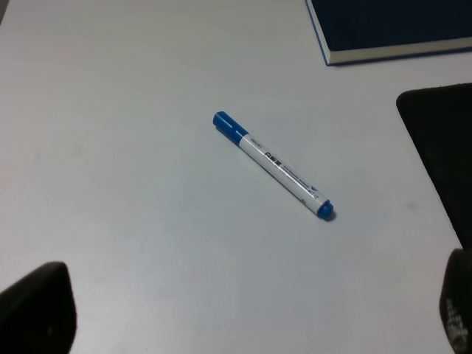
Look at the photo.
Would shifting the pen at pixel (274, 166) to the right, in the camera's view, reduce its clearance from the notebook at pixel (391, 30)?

yes

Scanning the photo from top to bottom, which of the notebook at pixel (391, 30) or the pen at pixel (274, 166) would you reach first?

the notebook

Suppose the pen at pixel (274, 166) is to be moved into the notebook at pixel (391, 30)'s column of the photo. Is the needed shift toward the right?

yes

